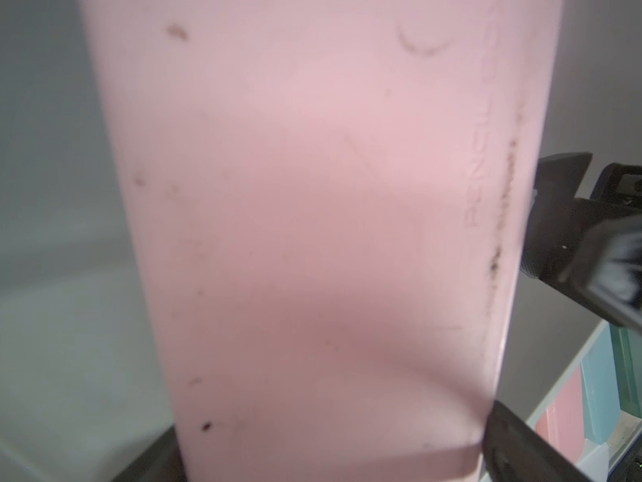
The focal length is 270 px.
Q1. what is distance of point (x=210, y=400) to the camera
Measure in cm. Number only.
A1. 6.1

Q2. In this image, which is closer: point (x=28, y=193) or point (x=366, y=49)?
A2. point (x=366, y=49)

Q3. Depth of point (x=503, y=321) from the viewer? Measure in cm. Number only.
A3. 6.0

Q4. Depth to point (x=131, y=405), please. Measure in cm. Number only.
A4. 14.6

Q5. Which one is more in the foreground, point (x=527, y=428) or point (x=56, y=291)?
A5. point (x=527, y=428)

